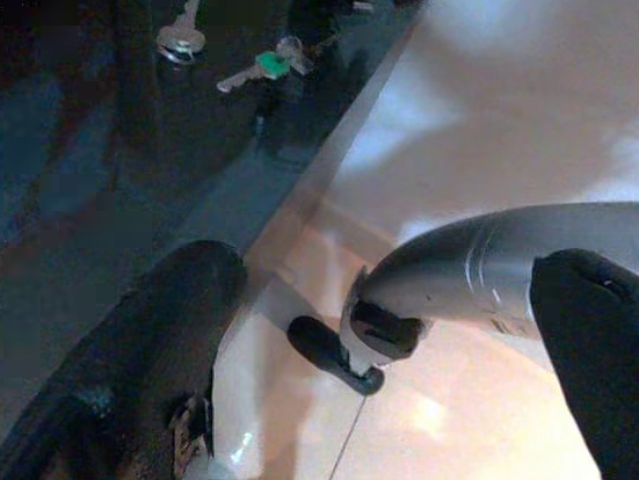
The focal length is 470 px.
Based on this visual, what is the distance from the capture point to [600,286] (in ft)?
0.26

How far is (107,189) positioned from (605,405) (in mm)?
231

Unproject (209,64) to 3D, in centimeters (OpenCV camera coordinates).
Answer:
(-6.6, -10.5, 28.2)

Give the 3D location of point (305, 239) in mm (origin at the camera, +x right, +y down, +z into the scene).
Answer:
(-25, -1, 852)

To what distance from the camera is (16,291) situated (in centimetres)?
21.4

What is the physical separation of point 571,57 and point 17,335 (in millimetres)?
500

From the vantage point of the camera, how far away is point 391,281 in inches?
18.12

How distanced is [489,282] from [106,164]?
0.26 m

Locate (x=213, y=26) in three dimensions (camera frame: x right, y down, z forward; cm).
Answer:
(-6.6, -13.4, 29.3)

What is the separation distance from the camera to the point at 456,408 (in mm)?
811

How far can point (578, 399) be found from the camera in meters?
0.08

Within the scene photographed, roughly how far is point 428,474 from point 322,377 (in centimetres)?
23.2

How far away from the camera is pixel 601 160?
1.697ft

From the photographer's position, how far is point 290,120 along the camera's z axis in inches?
11.28

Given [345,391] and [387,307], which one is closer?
[387,307]

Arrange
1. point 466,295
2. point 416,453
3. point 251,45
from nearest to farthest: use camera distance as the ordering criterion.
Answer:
point 251,45 → point 466,295 → point 416,453

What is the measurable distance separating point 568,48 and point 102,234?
0.45m

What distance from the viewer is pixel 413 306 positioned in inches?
17.25

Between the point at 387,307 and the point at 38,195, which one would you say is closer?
the point at 38,195

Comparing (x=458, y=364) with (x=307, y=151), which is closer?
(x=307, y=151)

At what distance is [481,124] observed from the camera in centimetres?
56.4

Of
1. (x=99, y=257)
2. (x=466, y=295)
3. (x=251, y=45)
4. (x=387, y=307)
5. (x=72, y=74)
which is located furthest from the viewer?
(x=387, y=307)

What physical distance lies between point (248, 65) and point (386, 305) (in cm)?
28.6
